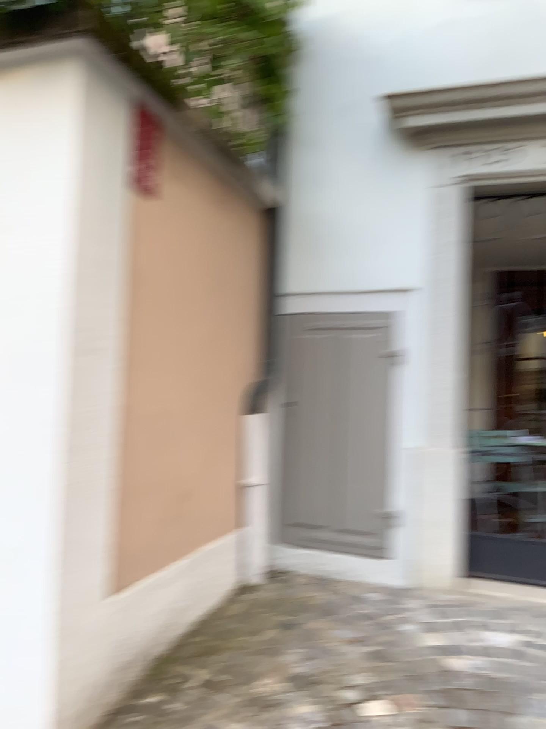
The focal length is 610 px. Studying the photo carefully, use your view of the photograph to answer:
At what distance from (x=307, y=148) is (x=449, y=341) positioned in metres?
1.36

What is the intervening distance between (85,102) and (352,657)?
84.2 inches

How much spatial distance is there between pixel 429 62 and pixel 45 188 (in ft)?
7.33

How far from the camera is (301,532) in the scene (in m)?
3.31

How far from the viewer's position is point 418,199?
10.3 feet

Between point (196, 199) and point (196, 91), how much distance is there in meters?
0.40

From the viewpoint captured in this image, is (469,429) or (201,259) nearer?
(201,259)

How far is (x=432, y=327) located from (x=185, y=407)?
1.41 m

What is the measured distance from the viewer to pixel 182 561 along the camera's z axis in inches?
91.0

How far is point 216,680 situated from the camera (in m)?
2.15

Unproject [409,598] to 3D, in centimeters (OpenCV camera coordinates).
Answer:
(64, 112, 281)

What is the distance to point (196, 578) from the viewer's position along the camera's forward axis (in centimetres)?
243

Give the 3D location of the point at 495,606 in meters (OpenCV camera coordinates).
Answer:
(1.00, 1.12, 2.72)

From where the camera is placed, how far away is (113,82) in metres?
1.83

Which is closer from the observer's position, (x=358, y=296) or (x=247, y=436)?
(x=247, y=436)

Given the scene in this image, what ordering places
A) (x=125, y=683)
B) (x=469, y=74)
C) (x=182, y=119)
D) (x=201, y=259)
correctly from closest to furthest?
(x=125, y=683)
(x=182, y=119)
(x=201, y=259)
(x=469, y=74)

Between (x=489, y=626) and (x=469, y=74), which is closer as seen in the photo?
(x=489, y=626)

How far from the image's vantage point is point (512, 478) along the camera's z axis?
3045 mm

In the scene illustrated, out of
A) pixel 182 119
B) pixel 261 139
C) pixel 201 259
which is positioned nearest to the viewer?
pixel 182 119

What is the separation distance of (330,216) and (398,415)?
1149mm

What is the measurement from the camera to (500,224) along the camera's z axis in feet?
12.9

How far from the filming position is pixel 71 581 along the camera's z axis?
5.78ft

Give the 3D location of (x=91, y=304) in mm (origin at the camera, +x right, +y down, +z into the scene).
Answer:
(-533, -153, 1793)
